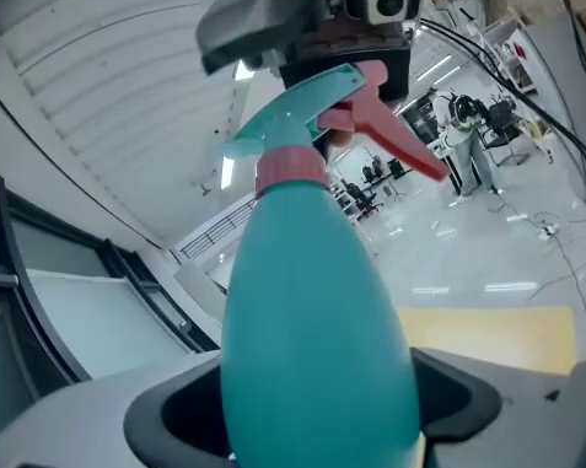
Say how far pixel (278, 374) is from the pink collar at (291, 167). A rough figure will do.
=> 4 inches
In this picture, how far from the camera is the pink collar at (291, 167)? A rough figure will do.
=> 4 inches
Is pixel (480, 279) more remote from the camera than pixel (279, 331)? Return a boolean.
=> true
